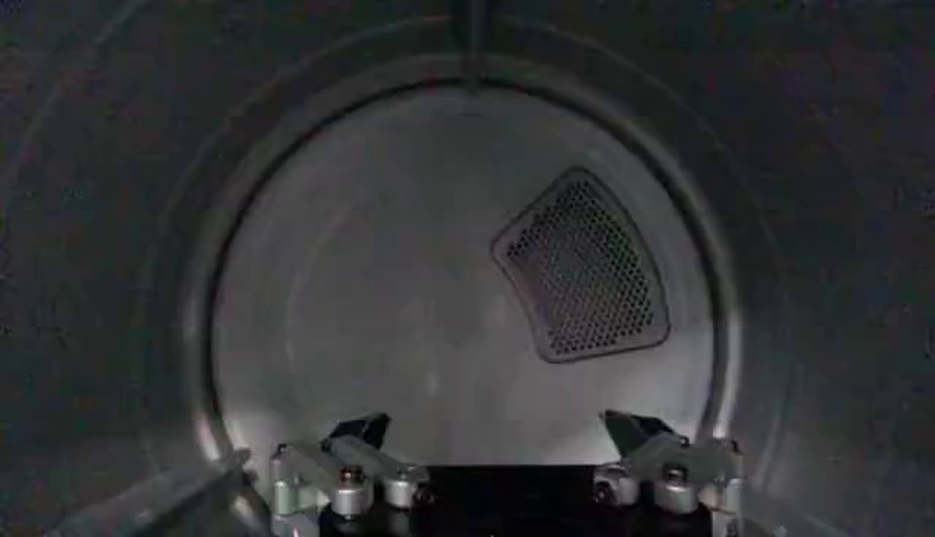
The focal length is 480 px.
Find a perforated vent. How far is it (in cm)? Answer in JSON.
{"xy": [585, 266], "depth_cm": 53.3}
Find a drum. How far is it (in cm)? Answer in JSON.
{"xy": [380, 307], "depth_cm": 54.5}
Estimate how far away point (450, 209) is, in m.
0.541
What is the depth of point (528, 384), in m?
0.540
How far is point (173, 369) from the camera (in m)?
0.482
